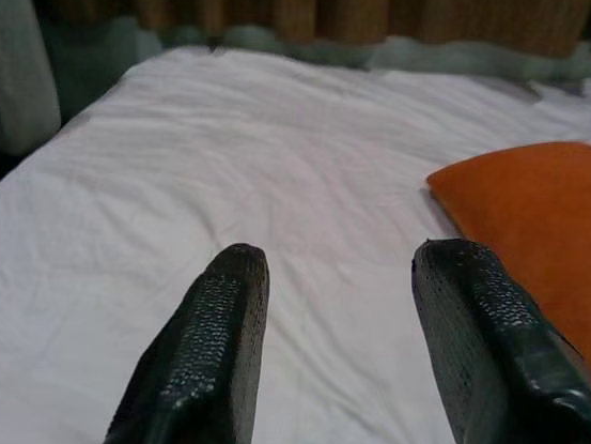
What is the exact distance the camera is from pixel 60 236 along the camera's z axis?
0.506 meters

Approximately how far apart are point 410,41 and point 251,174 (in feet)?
1.956

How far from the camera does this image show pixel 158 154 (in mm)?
663

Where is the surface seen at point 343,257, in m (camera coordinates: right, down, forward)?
(0.055, 0.041, 0.502)

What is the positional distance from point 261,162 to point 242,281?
595mm

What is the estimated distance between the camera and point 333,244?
52.1 cm

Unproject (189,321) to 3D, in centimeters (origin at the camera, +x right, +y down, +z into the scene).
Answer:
(-1.6, 1.5, 6.6)

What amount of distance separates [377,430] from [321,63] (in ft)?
2.795

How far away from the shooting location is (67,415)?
345mm

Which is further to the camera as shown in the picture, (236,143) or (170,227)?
(236,143)

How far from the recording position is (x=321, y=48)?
0.992m

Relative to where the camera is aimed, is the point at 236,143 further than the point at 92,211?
Yes

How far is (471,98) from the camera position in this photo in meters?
0.919

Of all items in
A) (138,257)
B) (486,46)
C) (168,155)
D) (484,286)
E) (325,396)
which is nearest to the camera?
(484,286)

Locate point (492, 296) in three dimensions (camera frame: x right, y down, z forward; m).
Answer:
(0.031, 0.012, 0.068)

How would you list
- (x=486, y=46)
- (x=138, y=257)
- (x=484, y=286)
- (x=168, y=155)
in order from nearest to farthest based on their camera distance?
(x=484, y=286), (x=138, y=257), (x=168, y=155), (x=486, y=46)

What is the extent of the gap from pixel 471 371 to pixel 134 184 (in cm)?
58.5

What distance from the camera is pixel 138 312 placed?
423 mm

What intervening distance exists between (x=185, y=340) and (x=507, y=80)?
113.2cm

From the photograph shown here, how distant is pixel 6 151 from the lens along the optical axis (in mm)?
745

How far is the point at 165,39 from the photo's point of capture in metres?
0.989

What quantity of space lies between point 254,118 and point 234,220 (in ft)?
0.989

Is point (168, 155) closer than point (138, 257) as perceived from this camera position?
No
